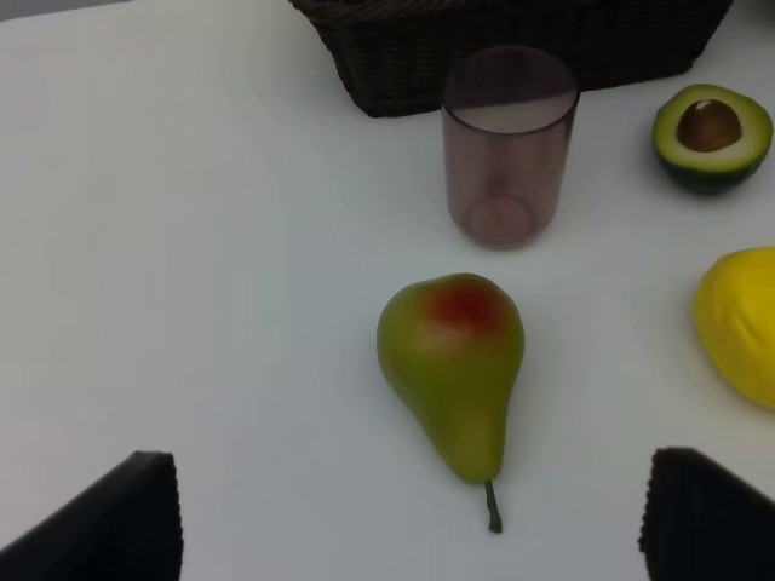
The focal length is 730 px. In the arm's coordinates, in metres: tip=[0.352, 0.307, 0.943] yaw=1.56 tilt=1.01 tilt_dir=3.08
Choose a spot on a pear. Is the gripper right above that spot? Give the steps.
Pear: at (451, 364)
Where the gripper would land: below the image
Offset right in the image ≈ 0.035 m
Offset up in the image ≈ 0.117 m
Image right, in the arm's axes = (cos(yaw), sin(yaw)) = (cos(1.56), sin(1.56)) = (0.011, 1.000)
Image up, in the arm's axes = (-sin(yaw), cos(yaw)) = (-1.000, 0.011)
Move = offset right * image right + offset up * image up = 0.035 * (0.011, 1.000) + 0.117 * (-1.000, 0.011) = (-0.117, 0.036) m
Goal = tip + move = (0.352, 0.307) + (-0.117, 0.036) = (0.235, 0.343) m
Length of the move = sqrt((-0.117)^2 + 0.036^2) = 0.122 m
Lined up (within 0.02 m)? 0.122 >= 0.02, so no
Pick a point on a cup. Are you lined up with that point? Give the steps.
Cup: at (507, 145)
Where the gripper would land: below the image
Offset right in the image ≈ 0.063 m
Offset up in the image ≈ 0.214 m
Image right, in the arm's axes = (cos(yaw), sin(yaw)) = (cos(1.56), sin(1.56)) = (0.011, 1.000)
Image up, in the arm's axes = (-sin(yaw), cos(yaw)) = (-1.000, 0.011)
Move = offset right * image right + offset up * image up = 0.063 * (0.011, 1.000) + 0.214 * (-1.000, 0.011) = (-0.213, 0.065) m
Goal = tip + move = (0.352, 0.307) + (-0.213, 0.065) = (0.139, 0.372) m
Length of the move = sqrt((-0.213)^2 + 0.065^2) = 0.223 m
Lined up (within 0.02 m)? 0.223 >= 0.02, so no
